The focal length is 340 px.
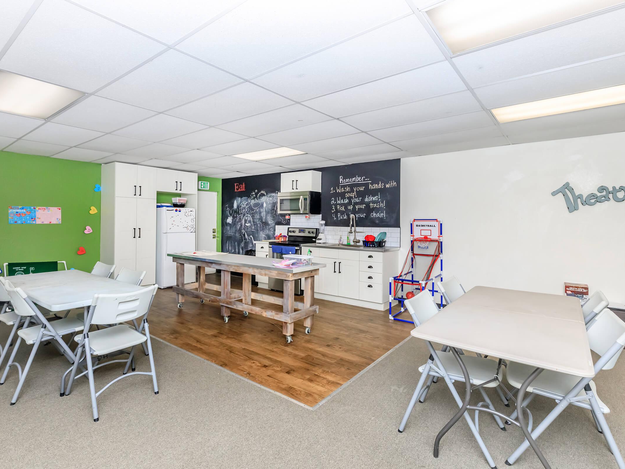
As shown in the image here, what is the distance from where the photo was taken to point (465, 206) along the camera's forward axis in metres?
4.98

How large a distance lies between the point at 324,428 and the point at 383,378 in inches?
35.7

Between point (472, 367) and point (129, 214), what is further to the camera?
point (129, 214)

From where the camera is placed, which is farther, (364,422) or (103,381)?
(103,381)

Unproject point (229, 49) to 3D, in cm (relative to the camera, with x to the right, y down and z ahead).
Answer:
(-52, -115, 207)

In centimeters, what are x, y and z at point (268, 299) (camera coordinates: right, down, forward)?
(-57, 83, 428)

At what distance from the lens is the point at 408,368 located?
3.15 metres

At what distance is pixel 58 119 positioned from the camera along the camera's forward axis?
3427 mm

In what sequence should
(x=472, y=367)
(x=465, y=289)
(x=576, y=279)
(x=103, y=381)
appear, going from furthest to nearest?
(x=465, y=289), (x=576, y=279), (x=103, y=381), (x=472, y=367)

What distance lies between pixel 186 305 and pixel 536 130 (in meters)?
5.24

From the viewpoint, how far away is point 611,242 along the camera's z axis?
405 centimetres

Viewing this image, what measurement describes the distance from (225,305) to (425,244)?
3.15 metres

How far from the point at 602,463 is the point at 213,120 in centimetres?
397

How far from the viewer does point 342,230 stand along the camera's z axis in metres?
6.23

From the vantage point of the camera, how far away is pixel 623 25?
1848 mm

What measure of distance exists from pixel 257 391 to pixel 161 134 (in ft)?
10.2

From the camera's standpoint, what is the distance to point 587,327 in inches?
95.9

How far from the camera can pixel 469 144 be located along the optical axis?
14.8ft

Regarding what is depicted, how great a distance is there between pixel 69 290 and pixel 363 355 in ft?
9.28

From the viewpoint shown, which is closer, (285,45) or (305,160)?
(285,45)

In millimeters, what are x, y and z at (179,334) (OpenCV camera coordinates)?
(-1574, 1182, 3913)

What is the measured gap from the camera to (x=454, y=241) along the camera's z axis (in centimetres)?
509

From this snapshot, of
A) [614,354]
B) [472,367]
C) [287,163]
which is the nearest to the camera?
[614,354]
